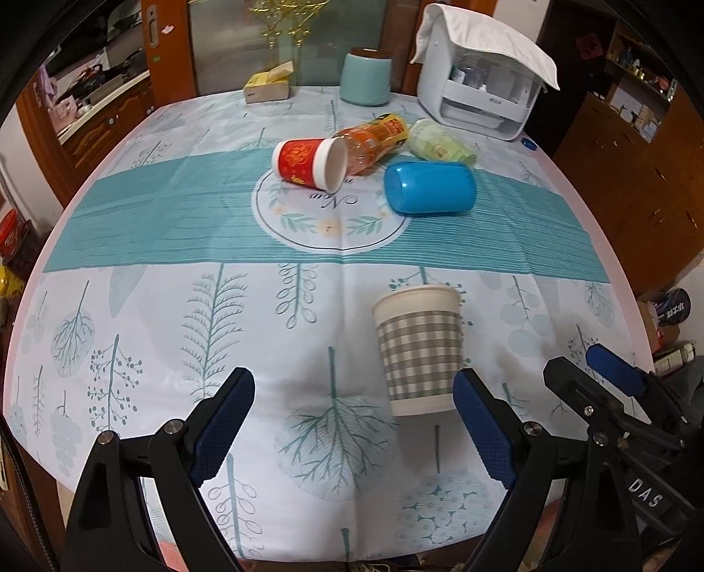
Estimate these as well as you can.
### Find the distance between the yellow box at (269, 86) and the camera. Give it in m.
0.438 metres.

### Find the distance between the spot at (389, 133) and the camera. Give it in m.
0.328 metres.

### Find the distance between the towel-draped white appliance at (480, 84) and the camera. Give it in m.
0.380 metres.

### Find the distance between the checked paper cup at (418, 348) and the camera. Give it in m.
0.170 metres.

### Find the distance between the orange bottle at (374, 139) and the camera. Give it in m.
0.308 metres.

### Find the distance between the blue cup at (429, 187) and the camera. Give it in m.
0.276 metres.

